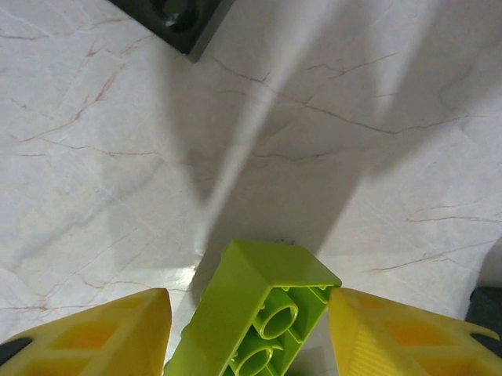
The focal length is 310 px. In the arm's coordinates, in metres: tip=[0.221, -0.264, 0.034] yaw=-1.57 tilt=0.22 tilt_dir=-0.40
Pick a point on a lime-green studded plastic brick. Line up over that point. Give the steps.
Lime-green studded plastic brick: pixel (255, 337)
Where the gripper would land: (249, 305)
Gap right in the picture ~ 0.001 m
Gap up in the picture ~ -0.008 m
Picture right, in the arm's axes = (cos(yaw), sin(yaw)) = (cos(-1.57), sin(-1.57)) = (0.001, -1.000)
Picture up, in the arm's axes = (-sin(yaw), cos(yaw)) = (1.000, 0.001)
Move = gap right * picture right + gap up * picture up = 0.001 * (0.001, -1.000) + (-0.008) * (1.000, 0.001) = (-0.008, -0.001) m
Target = tip + move = (0.221, -0.264) + (-0.008, -0.001) = (0.213, -0.265) m
Length of the move = sqrt((-0.008)**2 + (-0.001)**2) = 0.008 m
Lined up before moving (within 0.02 m)? 0.008 < 0.02, so yes
